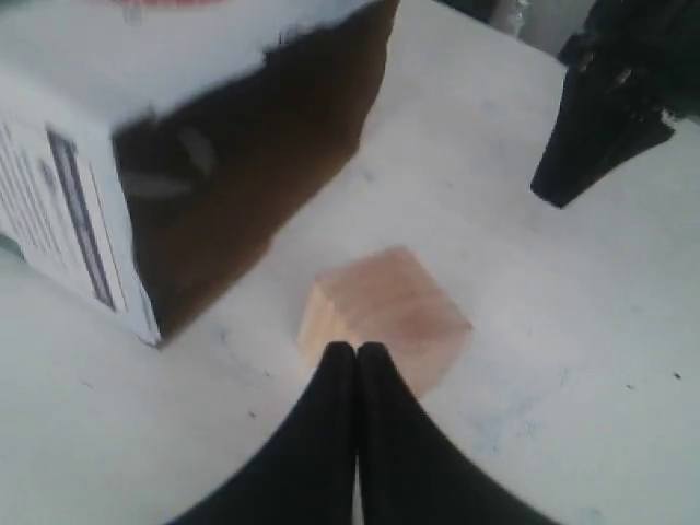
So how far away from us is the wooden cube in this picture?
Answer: About 26.2 centimeters.
